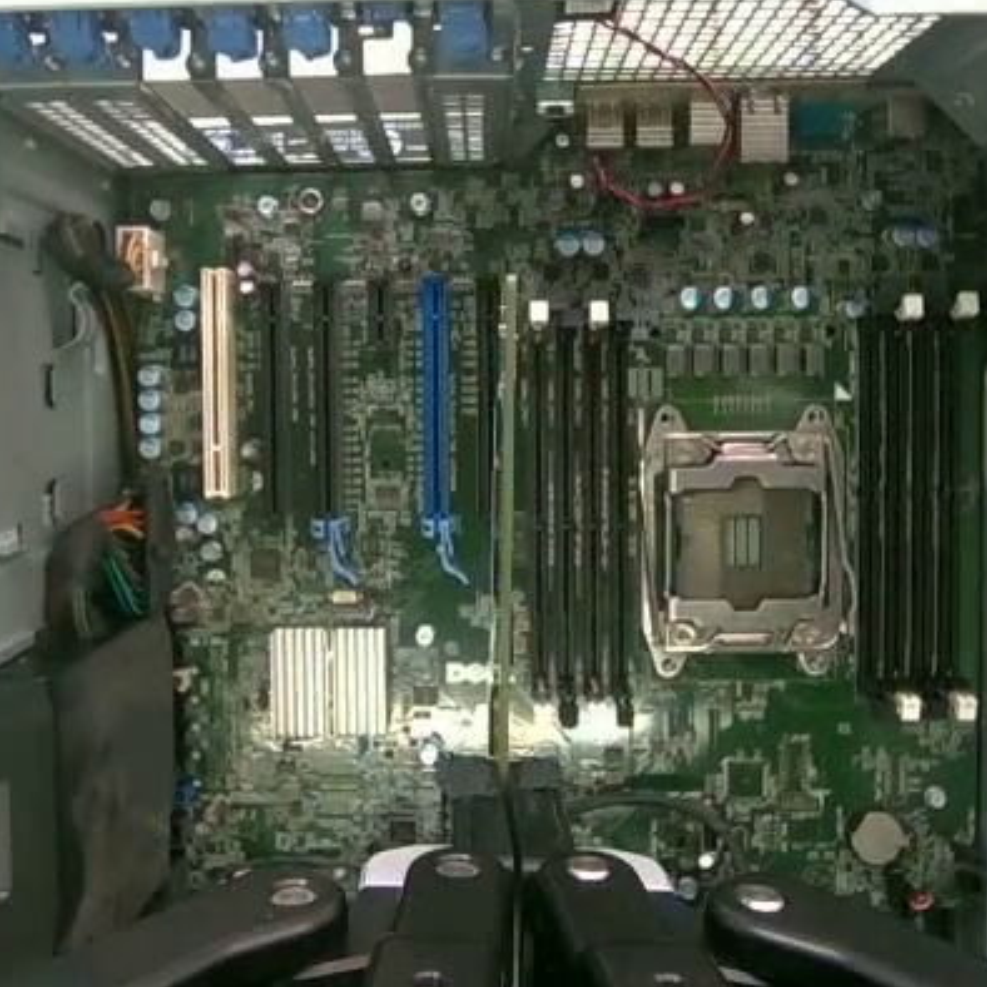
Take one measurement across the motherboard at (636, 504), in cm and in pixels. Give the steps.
Actual span: about 30.6 cm
Edges: (166, 517), (975, 496)
Span in pixels = sqrt((975 - 166)^2 + (517 - 496)^2) = 809 px
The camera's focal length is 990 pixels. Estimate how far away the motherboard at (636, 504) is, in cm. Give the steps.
Depth = focal length * actual span / span in pixels = 990 * 30.6 / 809 = 37.4 cm
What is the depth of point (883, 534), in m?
0.37
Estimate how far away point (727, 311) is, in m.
0.37
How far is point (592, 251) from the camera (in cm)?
36.4
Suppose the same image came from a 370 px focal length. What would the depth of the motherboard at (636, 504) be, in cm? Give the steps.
Depth = focal length * actual span / span in pixels = 370 * 30.6 / 809 = 14.0 cm
